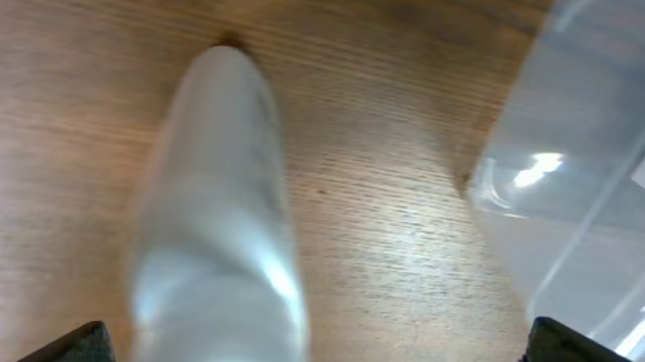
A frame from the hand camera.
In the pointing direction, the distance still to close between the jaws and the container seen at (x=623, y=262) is 12.4 cm.
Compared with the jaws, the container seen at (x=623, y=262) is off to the right.
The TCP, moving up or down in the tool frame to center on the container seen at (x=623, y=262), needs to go 6.7 cm down.
